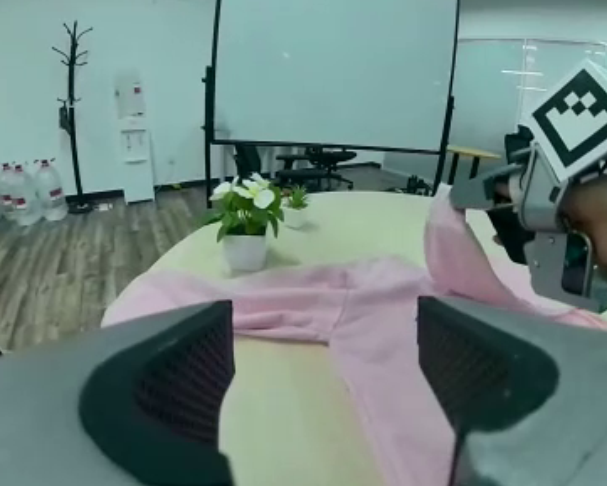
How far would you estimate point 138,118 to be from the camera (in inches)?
79.41

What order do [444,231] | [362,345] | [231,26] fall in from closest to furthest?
[444,231] < [362,345] < [231,26]

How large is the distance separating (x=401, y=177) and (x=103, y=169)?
4.153 meters

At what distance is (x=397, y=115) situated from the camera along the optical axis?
107.7 centimetres

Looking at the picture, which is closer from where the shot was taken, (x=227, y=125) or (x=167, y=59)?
(x=227, y=125)

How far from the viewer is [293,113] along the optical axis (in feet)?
3.288

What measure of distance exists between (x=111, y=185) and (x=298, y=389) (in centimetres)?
284.7

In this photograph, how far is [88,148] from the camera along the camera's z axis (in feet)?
6.353

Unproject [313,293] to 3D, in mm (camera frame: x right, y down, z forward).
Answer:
(12, 63, 322)

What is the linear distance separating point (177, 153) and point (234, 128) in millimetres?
1910

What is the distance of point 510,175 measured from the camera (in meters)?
0.162

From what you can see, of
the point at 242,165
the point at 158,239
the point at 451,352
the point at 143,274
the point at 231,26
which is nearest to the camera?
the point at 451,352

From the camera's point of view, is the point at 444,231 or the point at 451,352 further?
the point at 444,231

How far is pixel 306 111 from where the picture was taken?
3.304ft

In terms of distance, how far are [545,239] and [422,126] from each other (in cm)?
123.5

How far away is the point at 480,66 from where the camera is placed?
2.531 m

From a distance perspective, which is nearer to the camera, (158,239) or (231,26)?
(231,26)

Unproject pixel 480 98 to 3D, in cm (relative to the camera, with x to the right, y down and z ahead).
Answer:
(254.0, -194.6, 272.3)

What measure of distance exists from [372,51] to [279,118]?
0.534m

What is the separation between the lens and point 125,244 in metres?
1.684

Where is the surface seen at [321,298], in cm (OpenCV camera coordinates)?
(2.2, 6.9, 32.1)

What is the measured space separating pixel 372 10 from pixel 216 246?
116.7cm

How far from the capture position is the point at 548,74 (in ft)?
6.227
